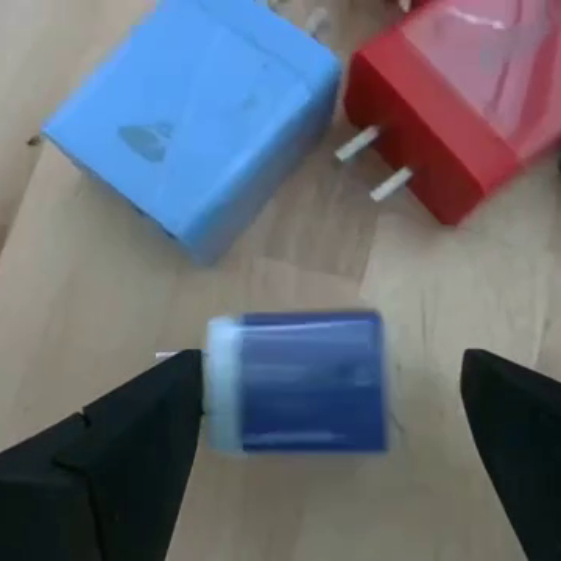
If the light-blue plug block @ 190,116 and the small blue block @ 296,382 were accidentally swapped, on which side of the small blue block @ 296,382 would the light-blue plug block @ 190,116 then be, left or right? Right.
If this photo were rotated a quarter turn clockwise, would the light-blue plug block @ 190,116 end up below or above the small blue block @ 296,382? Above.
